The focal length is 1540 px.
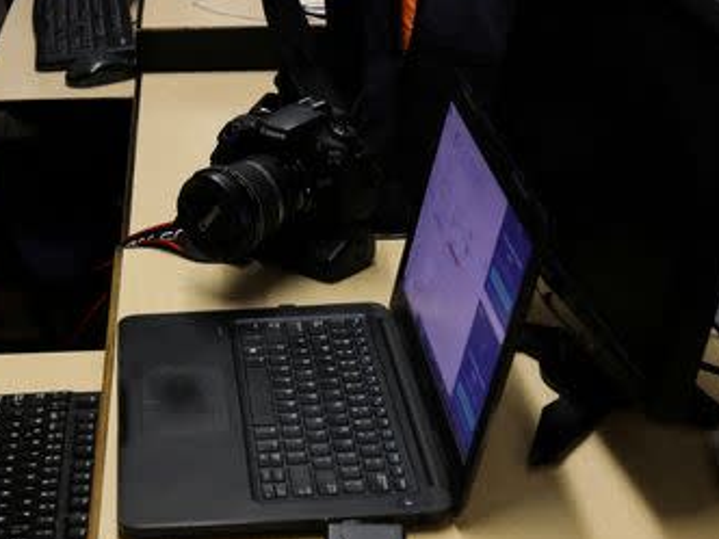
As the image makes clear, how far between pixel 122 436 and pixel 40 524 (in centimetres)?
23

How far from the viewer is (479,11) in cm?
174

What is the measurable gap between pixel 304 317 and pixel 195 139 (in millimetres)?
613

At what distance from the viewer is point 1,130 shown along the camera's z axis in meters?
4.40

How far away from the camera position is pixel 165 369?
1.47 m

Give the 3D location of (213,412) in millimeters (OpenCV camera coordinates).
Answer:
(-134, 131, 1399)

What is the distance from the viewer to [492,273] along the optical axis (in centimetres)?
125

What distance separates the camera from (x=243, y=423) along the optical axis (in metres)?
1.38

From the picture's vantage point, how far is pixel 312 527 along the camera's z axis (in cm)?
125

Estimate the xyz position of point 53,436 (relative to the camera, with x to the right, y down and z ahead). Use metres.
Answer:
(-0.34, 0.18, 1.66)

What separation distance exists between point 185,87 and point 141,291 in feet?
2.41

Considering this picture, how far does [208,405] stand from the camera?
55.5 inches

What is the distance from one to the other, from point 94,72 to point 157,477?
1361 millimetres

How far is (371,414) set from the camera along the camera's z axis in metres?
1.39

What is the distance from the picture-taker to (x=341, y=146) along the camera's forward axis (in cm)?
167

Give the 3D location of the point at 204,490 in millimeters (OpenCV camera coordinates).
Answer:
(-130, 186, 1285)

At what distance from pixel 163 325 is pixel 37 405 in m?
0.25
